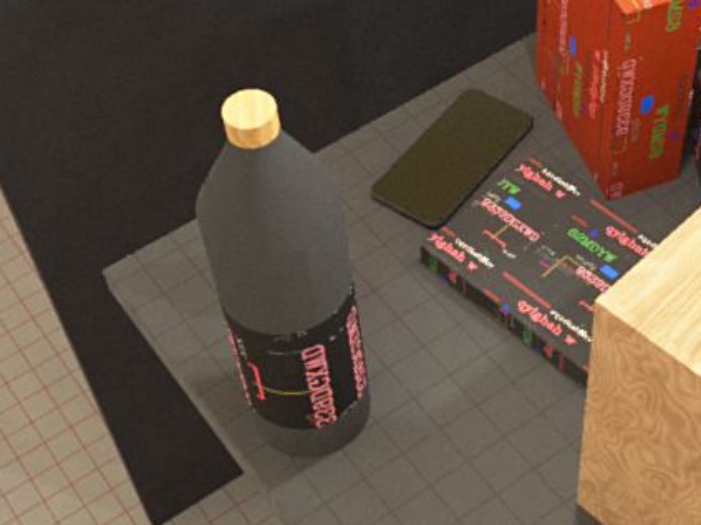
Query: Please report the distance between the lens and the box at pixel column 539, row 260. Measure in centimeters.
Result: 103.9
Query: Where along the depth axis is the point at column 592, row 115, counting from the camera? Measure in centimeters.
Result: 107.0
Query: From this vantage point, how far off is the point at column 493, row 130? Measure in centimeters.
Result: 114.6
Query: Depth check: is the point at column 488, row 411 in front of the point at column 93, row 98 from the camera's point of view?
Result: yes
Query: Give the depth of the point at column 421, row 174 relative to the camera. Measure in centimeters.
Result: 112.2
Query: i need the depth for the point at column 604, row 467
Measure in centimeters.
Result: 86.7
